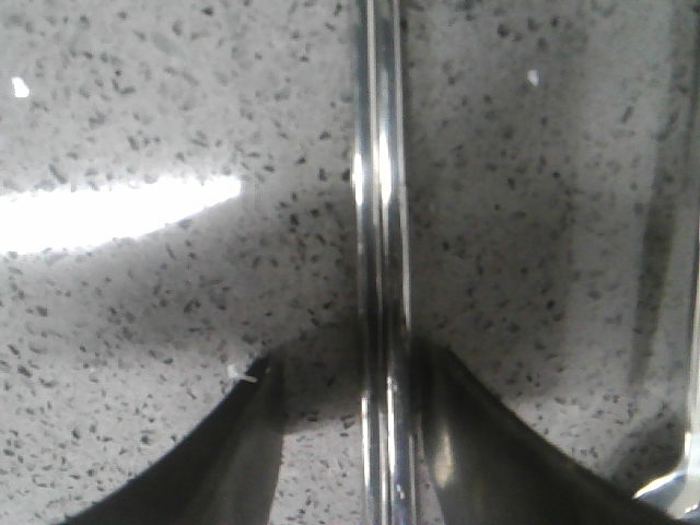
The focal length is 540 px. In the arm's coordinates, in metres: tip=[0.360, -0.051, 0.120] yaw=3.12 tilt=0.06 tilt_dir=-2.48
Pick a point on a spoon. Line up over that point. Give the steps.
Spoon: at (672, 492)
Spot straight below the gripper: (358, 378)
Gap right in the picture ≈ 0.081 m
Gap up in the picture ≈ -0.039 m
Picture right, in the arm's axes = (cos(yaw), sin(yaw)) = (cos(3.12), sin(3.12)) = (-1.000, 0.022)
Picture up, in the arm's axes = (-sin(yaw), cos(yaw)) = (-0.022, -1.000)
Move = gap right × picture right + gap up × picture up = 0.081 × (-1.000, 0.022) + (-0.039) × (-0.022, -1.000) = (-0.080, 0.041) m
New position = tip + move = (0.360, -0.051) + (-0.080, 0.041) = (0.280, -0.010) m
Length of the move = √((-0.080)² + 0.041²) = 0.090 m
Already lined up (within 0.02 m)? 0.090 ≥ 0.02, so no
